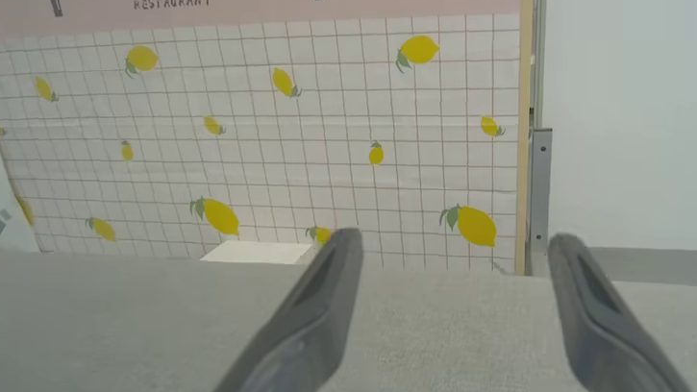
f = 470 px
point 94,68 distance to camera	1148 mm
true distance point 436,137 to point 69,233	1012 mm
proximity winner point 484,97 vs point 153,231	Point 484,97
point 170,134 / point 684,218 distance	1173 mm
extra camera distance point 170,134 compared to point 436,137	211 mm
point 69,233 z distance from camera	1371 mm
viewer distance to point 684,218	967 mm
